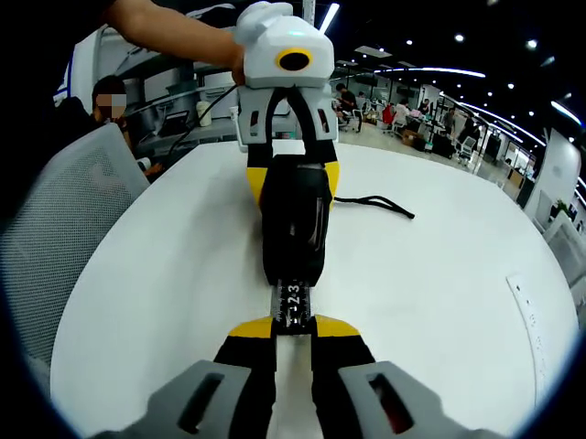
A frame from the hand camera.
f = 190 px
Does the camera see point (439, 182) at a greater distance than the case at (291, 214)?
Yes.
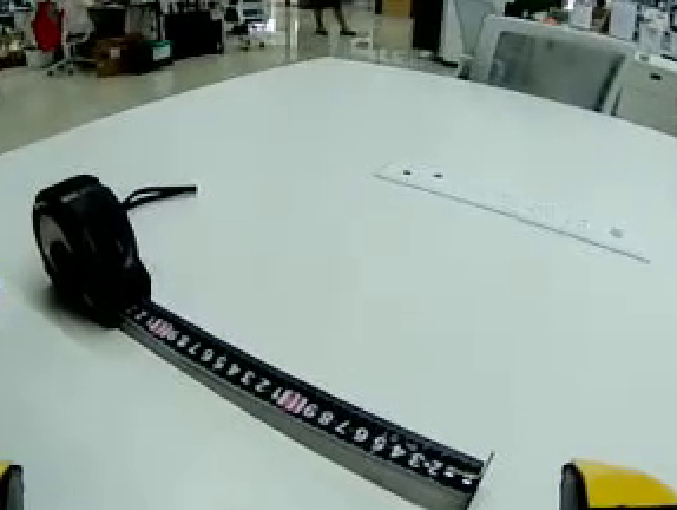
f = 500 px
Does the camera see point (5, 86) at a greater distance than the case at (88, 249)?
Yes.
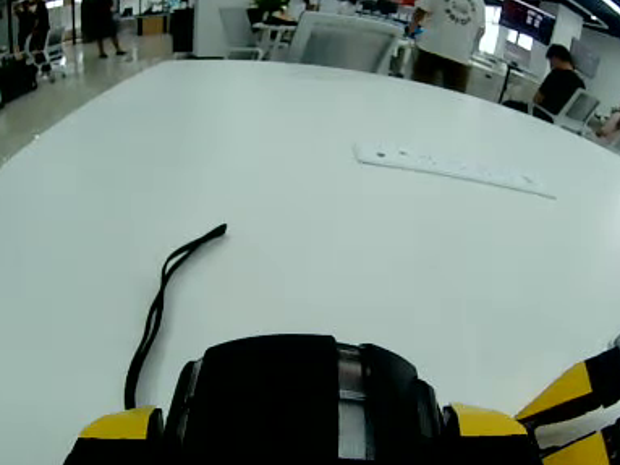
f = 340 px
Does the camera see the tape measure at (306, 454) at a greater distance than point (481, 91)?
No.
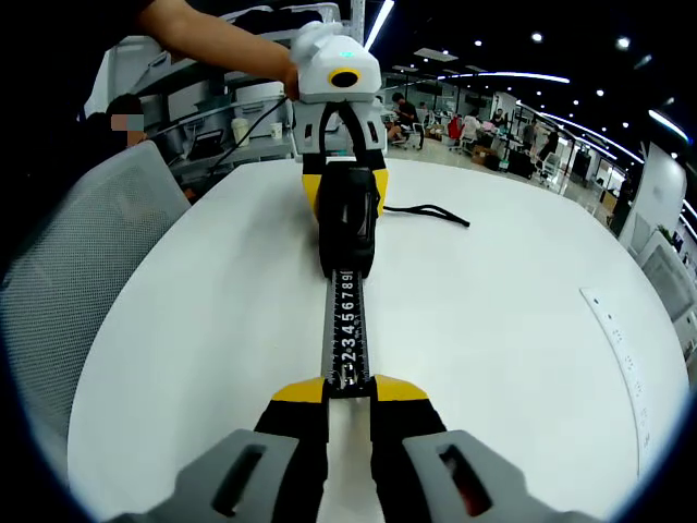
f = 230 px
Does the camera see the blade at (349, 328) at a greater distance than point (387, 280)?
No.
